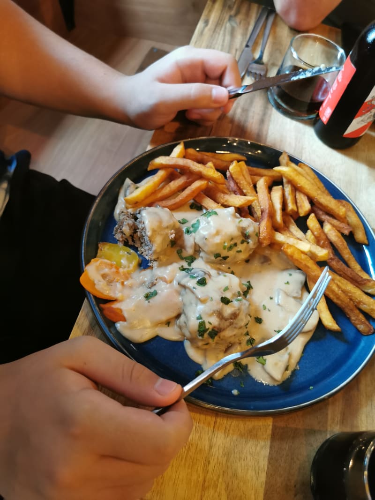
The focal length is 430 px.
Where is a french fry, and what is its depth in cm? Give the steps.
Location: (186, 166)
Endpoints: (152, 160), (224, 177)
Span in pixels = sqrt((224 - 152)^2 + (177 - 160)^2) = 74 px
Actual span: about 7.6 cm
Distance from the camera = focal length * actual span / span in pixels = 430 * 7.6 / 74 = 44.2 cm
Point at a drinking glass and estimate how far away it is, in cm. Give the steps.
Location: (309, 88)
Endpoints: (288, 116), (323, 37)
Span in pixels = sqrt((323 - 288)^2 + (116 - 37)^2) = 86 px
Actual span: about 10.7 cm
Distance from the camera = focal length * actual span / span in pixels = 430 * 10.7 / 86 = 53.5 cm
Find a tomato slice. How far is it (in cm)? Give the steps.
Location: (104, 279)
Endpoints: (83, 272), (124, 285)
Span in pixels = sqrt((124 - 83)^2 + (285 - 272)^2) = 43 px
Actual span: about 3.9 cm
Distance from the camera = focal length * actual span / span in pixels = 430 * 3.9 / 43 = 39.0 cm
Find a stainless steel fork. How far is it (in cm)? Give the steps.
Location: (268, 344)
Endpoints: (158, 414), (329, 279)
Span in pixels = sqrt((329 - 158)^2 + (414 - 279)^2) = 218 px
Actual span: about 17.8 cm
Distance from the camera = focal length * actual span / span in pixels = 430 * 17.8 / 218 = 35.1 cm
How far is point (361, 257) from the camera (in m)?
0.45
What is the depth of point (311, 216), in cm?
44.9
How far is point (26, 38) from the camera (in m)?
0.47
